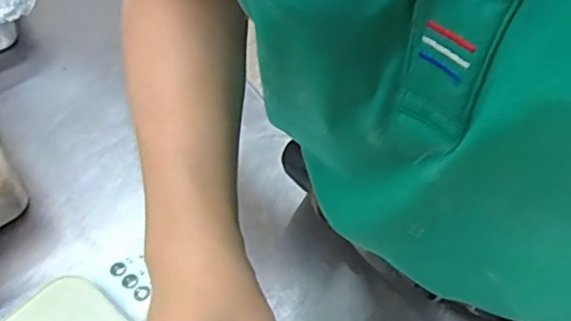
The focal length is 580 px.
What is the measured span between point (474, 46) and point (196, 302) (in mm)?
153

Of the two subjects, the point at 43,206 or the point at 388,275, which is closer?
the point at 388,275

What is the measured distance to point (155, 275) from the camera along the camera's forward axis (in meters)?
0.28

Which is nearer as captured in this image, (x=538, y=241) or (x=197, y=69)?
(x=538, y=241)

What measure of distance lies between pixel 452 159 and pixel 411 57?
0.04 m

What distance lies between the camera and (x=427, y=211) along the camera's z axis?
0.23 meters

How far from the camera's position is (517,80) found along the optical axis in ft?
0.54

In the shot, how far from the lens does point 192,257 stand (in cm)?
27.5

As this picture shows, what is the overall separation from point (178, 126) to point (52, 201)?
9.65 inches

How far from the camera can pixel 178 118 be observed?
12.93 inches

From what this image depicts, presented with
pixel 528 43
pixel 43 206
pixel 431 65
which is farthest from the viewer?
pixel 43 206

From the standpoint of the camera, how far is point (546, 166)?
0.564 ft

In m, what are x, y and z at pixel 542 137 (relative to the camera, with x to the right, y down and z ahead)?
(0.074, -0.006, 0.164)

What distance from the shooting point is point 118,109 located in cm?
57.8

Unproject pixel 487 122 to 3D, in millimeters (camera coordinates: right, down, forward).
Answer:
(63, -11, 178)

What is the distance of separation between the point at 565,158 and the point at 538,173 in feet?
0.04

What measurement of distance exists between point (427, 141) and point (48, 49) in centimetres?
55.6

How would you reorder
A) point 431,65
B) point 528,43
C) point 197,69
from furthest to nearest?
point 197,69 → point 431,65 → point 528,43

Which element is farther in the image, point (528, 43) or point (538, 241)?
point (538, 241)

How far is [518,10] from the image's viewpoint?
16.7 centimetres

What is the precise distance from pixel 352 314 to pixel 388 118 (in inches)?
9.93

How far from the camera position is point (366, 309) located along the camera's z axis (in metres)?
0.43

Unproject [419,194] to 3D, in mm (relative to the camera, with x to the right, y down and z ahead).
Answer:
(52, 13, 222)
